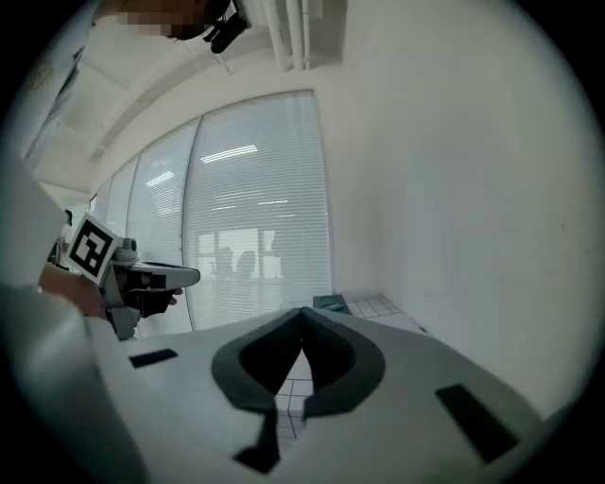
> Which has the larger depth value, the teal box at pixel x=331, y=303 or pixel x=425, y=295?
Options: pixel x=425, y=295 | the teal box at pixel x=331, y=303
the teal box at pixel x=331, y=303
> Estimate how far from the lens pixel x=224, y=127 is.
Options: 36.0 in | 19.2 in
36.0 in
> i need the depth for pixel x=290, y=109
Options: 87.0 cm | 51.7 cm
87.0 cm
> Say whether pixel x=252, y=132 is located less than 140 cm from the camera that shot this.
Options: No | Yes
Yes
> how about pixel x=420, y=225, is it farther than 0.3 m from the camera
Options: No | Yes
Yes
